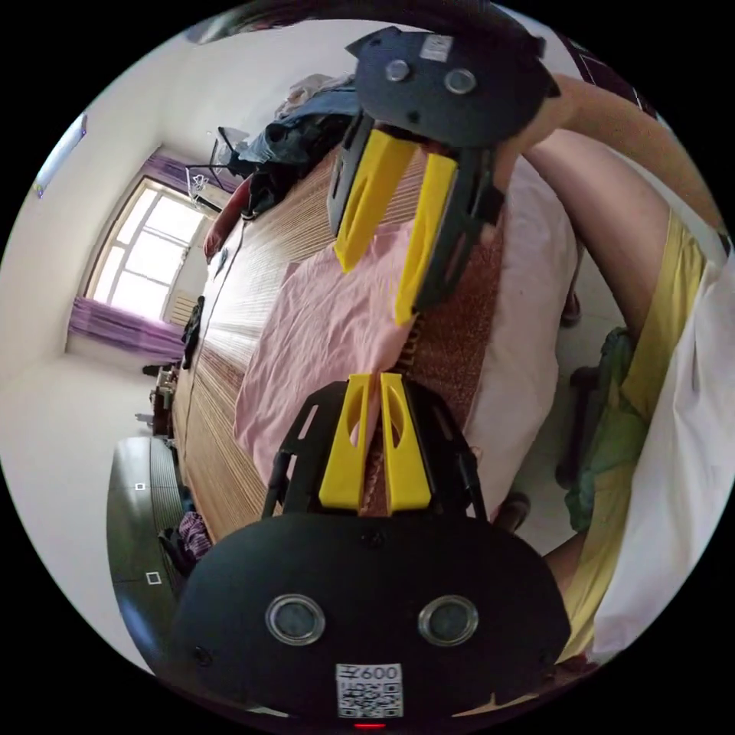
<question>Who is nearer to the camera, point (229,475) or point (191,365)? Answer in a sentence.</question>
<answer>Point (229,475) is the nearer one.</answer>
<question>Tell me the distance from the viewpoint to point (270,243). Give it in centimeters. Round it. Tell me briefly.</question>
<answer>69 cm.</answer>
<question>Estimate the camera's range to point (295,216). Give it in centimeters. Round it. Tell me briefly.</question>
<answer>61 cm, roughly.</answer>
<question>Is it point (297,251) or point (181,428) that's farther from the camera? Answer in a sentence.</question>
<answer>Point (181,428) is the more distant one.</answer>
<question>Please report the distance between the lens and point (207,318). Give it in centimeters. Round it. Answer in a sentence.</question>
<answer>It's roughly 111 cm from the lens.</answer>
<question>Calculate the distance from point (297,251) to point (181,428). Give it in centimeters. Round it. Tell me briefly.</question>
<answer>Somewhere around 155 cm.</answer>
